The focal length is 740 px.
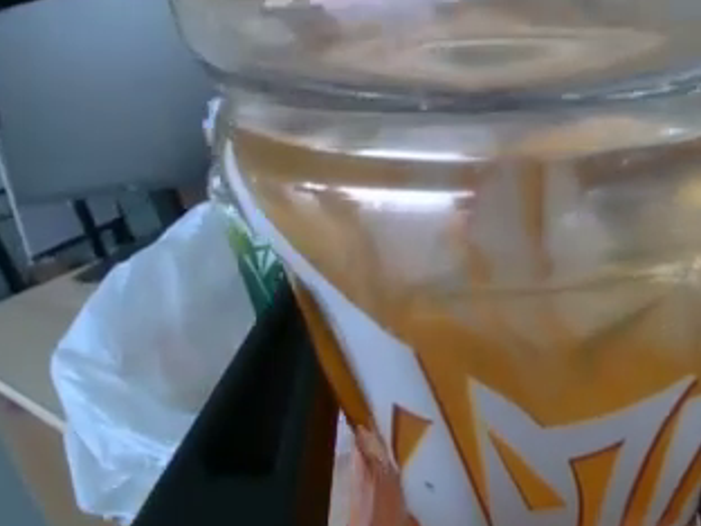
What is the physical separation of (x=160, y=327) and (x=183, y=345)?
0.084 ft

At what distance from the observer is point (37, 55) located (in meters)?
1.12

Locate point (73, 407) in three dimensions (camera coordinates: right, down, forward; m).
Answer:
(-0.199, 0.106, 0.559)

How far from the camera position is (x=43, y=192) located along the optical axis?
117.4 cm

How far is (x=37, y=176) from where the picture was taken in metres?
1.19

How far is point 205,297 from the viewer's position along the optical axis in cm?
65.8

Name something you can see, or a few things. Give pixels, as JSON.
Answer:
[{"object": "orange bottle", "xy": [508, 304]}]

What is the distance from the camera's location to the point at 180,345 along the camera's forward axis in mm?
646

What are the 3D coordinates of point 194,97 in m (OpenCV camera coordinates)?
(-0.204, -0.219, 1.020)

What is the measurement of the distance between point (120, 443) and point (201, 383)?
12.4 cm

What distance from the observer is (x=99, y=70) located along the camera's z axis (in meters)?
1.08

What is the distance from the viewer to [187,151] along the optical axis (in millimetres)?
1051

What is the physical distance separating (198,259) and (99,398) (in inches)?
5.97

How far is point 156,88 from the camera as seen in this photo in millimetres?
1045
